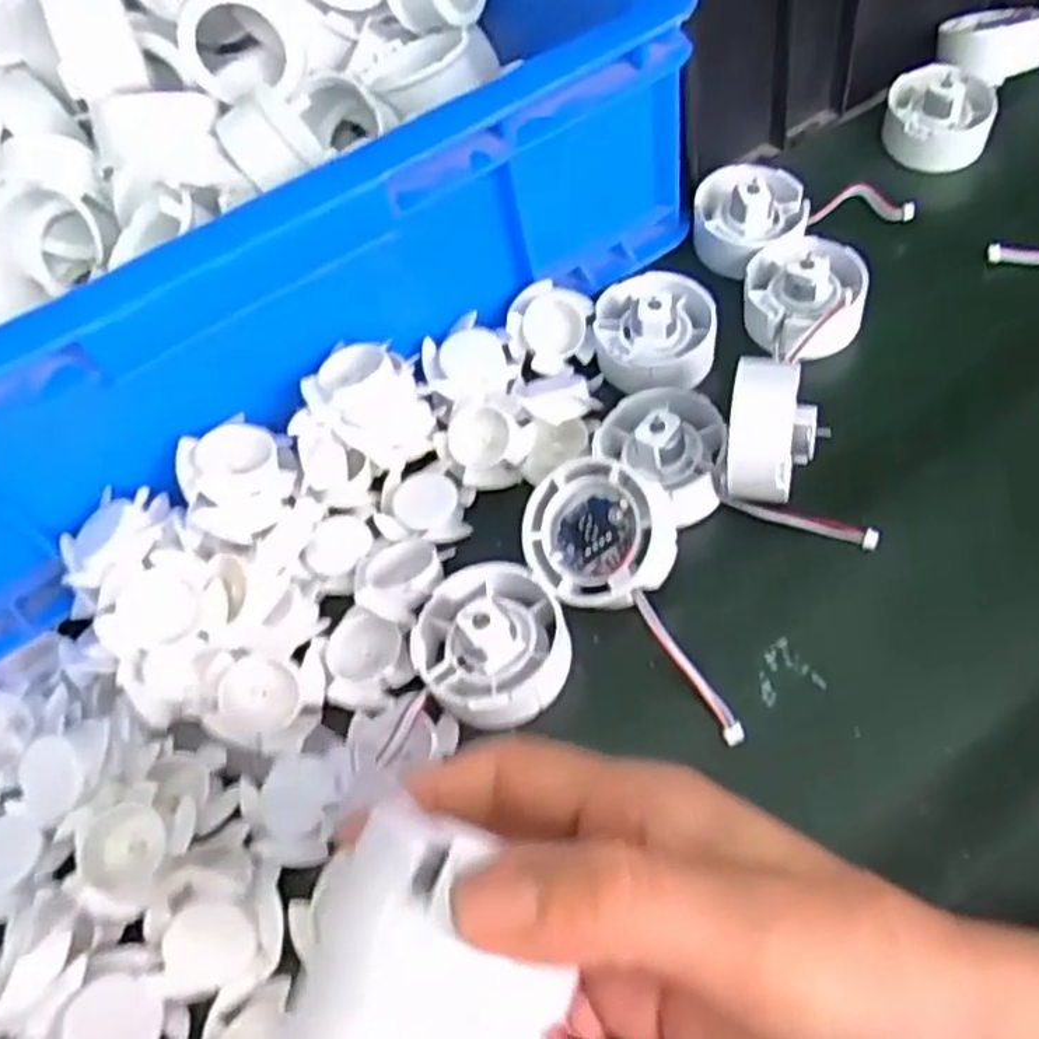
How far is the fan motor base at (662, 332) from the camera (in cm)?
40.2
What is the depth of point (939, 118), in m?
0.46
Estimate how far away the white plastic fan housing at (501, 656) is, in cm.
32.1
